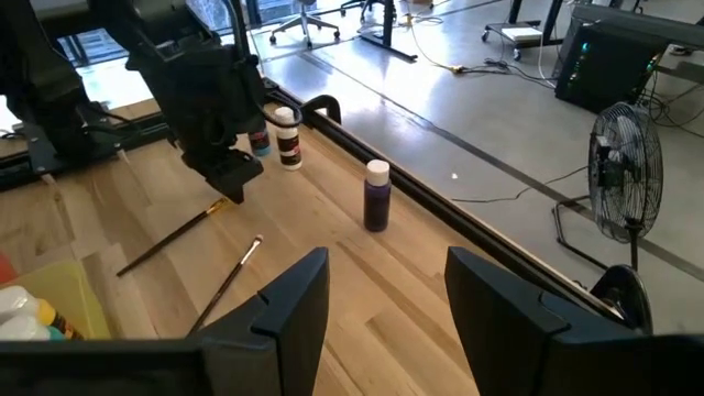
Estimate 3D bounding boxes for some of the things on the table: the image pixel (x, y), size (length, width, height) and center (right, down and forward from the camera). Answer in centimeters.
purple paint bottle: [377, 185], [3.1, 2.4, 9.9], [3.2, 0.3, 45.5] cm

